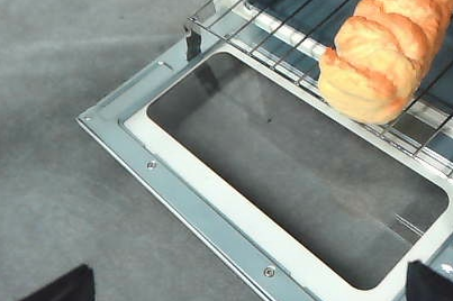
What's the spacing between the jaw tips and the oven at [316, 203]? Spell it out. Two hundred sixty millimetres
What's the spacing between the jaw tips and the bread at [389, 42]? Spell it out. Two hundred five millimetres
